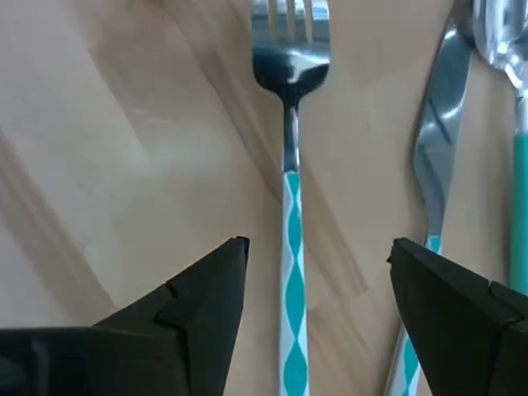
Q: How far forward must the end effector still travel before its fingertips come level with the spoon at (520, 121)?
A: About 6.7 cm.
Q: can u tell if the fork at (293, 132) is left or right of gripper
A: Left, judging by the image.
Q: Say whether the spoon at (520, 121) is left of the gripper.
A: no
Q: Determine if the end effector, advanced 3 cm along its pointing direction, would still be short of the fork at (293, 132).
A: yes
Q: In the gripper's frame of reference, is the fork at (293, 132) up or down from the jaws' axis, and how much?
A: Move the gripper 2.8 cm up.
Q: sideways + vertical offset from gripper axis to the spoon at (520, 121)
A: You'd move 9.3 cm right and 3.0 cm up.
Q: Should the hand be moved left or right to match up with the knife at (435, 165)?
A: I'd say right.
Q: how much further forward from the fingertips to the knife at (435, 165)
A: 5.9 cm forward.
